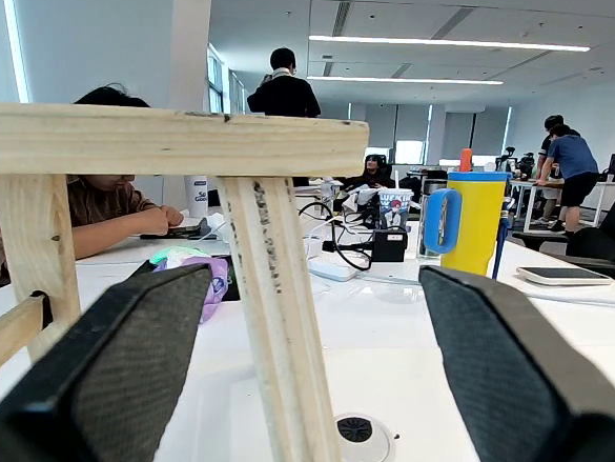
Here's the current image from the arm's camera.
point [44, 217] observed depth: 21.7 centimeters
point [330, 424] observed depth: 16.8 centimeters
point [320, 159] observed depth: 14.6 centimeters
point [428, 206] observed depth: 48.9 centimeters
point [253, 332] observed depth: 15.8 centimeters
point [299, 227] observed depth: 16.2 centimeters
